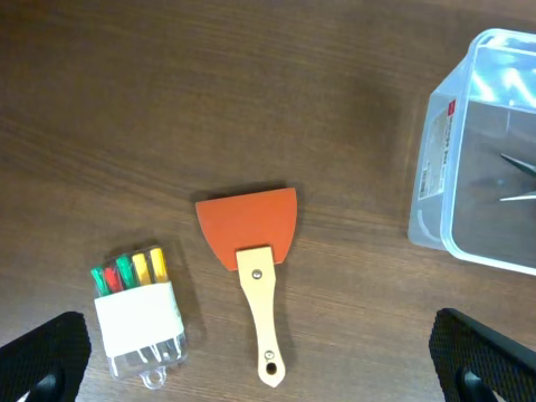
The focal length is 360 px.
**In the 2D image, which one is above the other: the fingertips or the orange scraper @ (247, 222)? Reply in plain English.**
The orange scraper @ (247, 222) appears above the fingertips in the 2D image.

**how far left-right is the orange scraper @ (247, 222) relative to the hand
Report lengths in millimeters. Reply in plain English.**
Lining my fingers up with the orange scraper @ (247, 222) takes a sideways move of 15mm left.

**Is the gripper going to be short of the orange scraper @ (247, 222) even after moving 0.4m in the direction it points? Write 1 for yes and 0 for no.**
0

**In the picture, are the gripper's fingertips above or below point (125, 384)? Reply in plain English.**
The gripper's fingertips appear above point (125, 384) in the picture.

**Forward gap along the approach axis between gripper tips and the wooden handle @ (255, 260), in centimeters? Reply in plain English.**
Along where the gripper points, the separation between its tips and the wooden handle @ (255, 260) is 21.5cm.

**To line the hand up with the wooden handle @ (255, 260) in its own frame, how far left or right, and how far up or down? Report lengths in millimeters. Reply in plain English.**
The sideways and vertical offset from the gripper's axis to the wooden handle @ (255, 260) is 7mm left and 130mm down.

